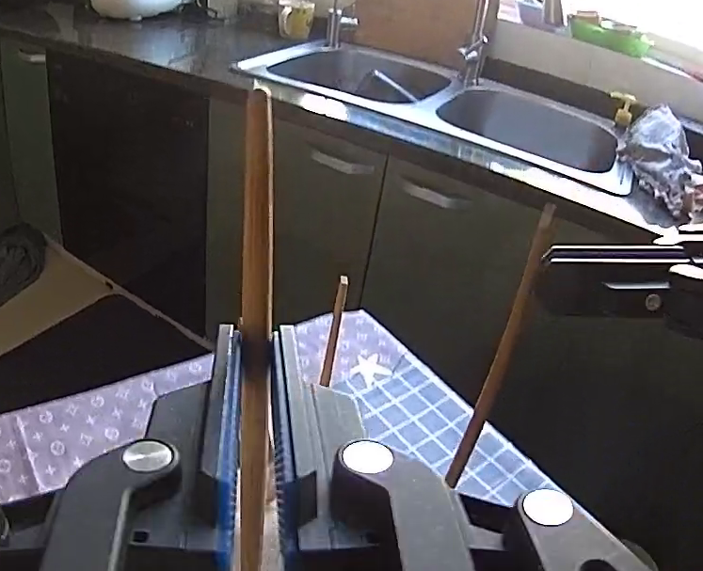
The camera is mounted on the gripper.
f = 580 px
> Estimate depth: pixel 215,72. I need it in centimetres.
108.7 centimetres
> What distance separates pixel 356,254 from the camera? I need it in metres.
1.085 metres
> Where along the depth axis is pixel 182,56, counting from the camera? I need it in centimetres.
115.9 centimetres
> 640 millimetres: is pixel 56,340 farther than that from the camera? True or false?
True
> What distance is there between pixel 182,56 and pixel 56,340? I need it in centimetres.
87.1 centimetres
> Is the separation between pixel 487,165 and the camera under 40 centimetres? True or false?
False
